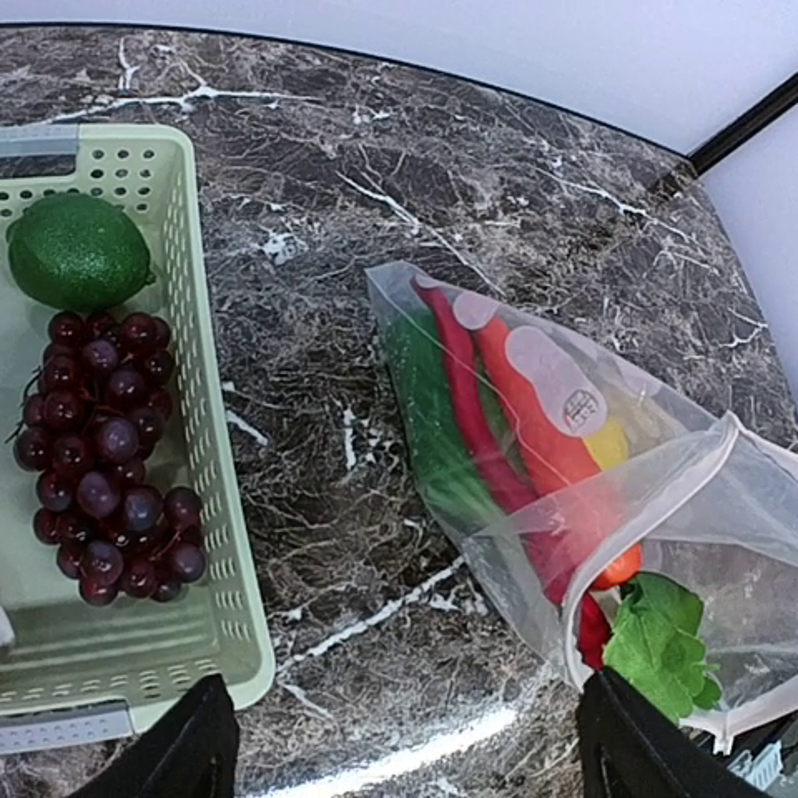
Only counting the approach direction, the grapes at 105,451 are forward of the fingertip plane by 5.4 in.
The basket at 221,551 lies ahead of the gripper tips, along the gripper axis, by 5.4 in.
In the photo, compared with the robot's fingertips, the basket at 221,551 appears higher.
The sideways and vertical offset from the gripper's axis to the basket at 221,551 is 3.3 in to the left and 3.1 in down.
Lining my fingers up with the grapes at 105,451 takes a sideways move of 5.1 in to the left.
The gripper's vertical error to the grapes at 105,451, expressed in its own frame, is 1.0 in down.
